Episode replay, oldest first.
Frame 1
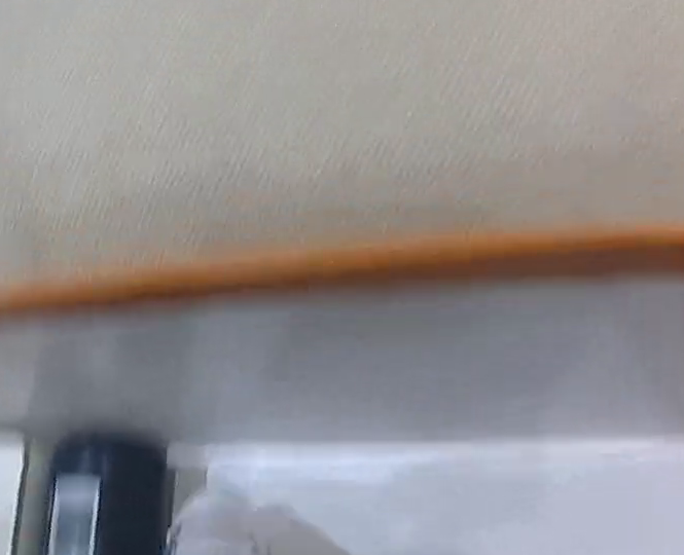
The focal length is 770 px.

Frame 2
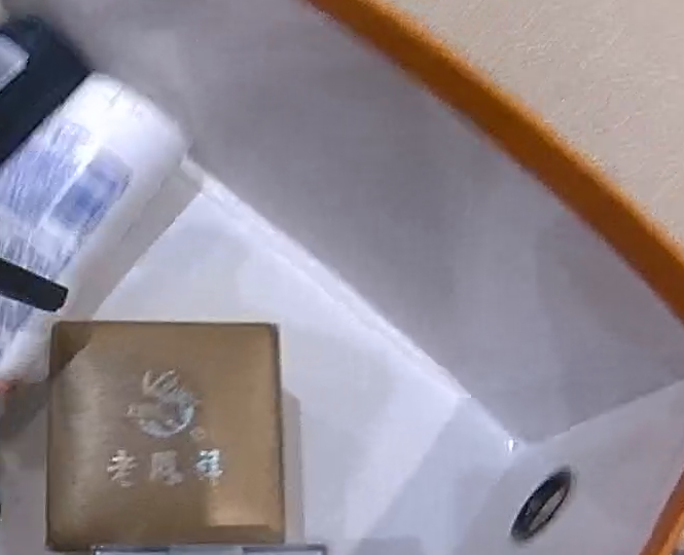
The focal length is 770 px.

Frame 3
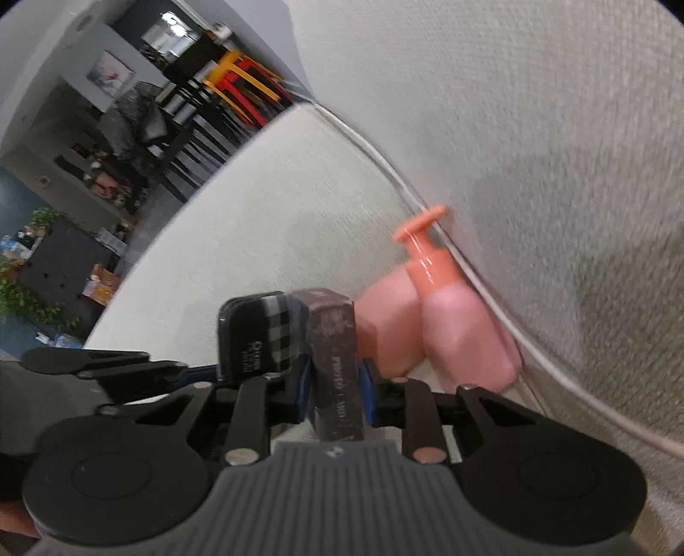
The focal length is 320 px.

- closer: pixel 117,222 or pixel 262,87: pixel 262,87
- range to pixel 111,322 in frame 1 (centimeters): 15.7
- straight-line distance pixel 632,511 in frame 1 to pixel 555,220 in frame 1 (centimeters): 8.9
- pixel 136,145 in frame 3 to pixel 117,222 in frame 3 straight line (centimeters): 326.7
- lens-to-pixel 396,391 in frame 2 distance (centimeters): 24.7
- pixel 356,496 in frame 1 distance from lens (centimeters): 22.9
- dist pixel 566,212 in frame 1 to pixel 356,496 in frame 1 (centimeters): 10.9
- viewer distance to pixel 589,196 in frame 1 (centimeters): 23.2
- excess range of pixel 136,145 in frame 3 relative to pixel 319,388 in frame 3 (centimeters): 135.8
